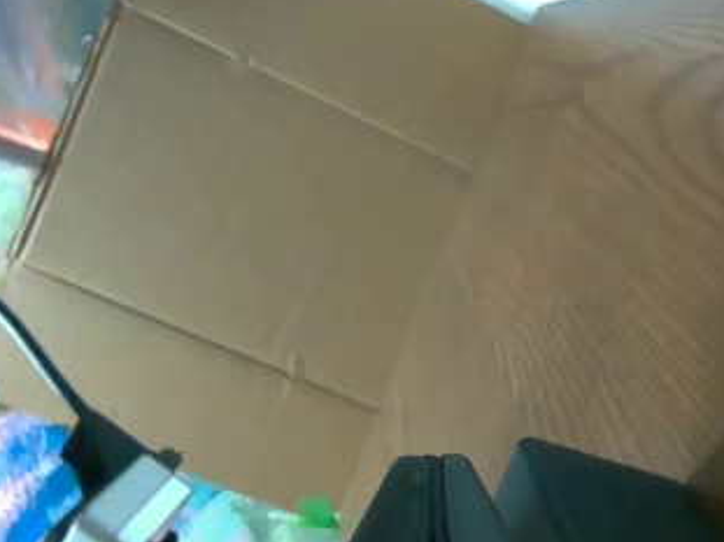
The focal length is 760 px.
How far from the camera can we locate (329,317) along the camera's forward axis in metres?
1.11

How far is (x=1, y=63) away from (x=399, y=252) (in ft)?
1.94

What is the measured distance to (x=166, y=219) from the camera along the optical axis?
107.3cm

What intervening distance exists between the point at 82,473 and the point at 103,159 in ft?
2.72

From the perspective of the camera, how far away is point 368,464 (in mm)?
1106

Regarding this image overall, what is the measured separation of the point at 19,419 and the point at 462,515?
1.24 m

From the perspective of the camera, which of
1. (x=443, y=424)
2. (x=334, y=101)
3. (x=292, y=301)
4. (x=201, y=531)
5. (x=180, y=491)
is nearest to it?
(x=180, y=491)

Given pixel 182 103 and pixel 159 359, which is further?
pixel 159 359

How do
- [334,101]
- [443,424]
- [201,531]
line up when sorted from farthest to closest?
[201,531], [334,101], [443,424]

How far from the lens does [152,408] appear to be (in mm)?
1153

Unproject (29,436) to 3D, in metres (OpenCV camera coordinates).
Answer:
(-0.498, 0.248, 1.195)

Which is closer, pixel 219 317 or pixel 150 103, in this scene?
pixel 150 103

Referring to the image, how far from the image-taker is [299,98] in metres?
1.03

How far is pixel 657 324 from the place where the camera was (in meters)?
0.42

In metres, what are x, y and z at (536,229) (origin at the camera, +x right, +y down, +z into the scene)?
(0.163, -0.039, 0.689)

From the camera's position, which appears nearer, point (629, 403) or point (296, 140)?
point (629, 403)

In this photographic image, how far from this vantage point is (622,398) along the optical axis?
1.407ft

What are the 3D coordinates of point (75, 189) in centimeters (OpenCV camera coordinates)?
(-38.8, -11.3, 106.4)

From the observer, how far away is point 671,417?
14.61 inches

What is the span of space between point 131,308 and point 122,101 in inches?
11.45

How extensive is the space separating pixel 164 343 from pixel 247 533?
33.6 cm

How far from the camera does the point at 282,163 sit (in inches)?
41.37

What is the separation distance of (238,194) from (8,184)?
0.32 metres
